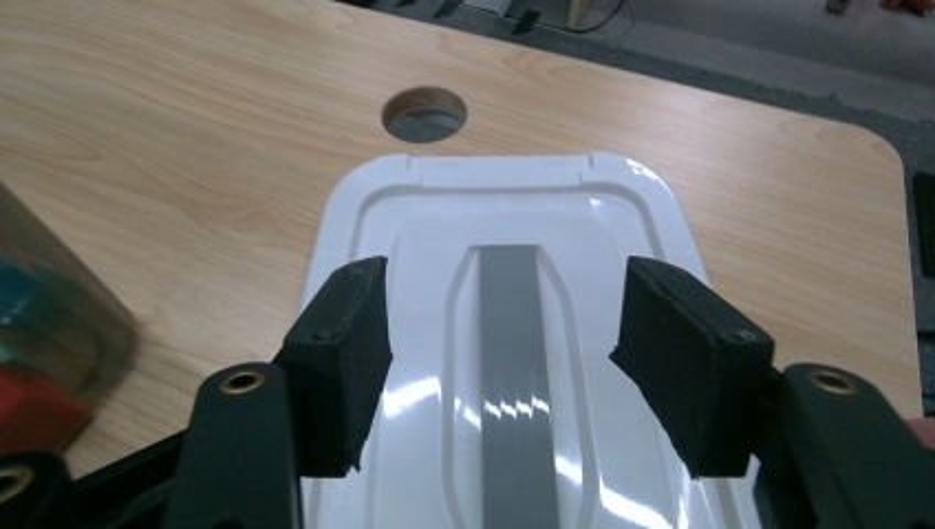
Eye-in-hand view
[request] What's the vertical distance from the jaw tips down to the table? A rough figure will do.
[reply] 0.09 meters
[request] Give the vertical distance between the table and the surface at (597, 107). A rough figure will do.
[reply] 0.00 meters
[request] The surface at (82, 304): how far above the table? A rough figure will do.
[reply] 0.03 meters
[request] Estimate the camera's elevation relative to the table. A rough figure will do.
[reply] 0.18 meters
